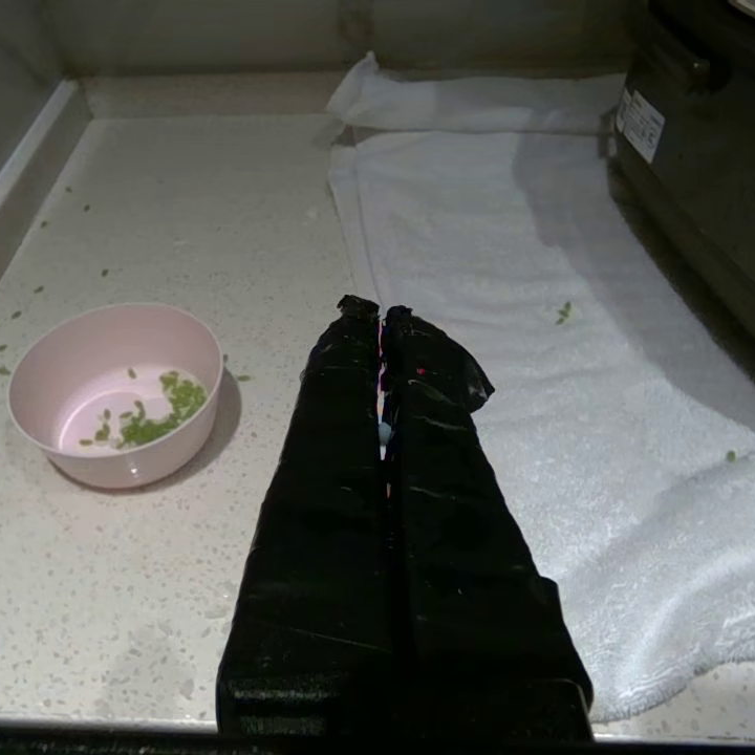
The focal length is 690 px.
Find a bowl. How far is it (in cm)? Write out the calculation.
Pixel: (119, 365)
Endpoints: (52, 463), (194, 316)
Apparent size = √((194 - 52)² + (463 - 316)²) = 204 px
Actual size ≈ 11.9 cm
Depth = focal length × actual size / apparent size = 690 × 11.9 / 204 = 40.2 cm
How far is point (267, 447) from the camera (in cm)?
39.8
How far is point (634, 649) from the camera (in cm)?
30.2
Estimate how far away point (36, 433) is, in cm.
38.0
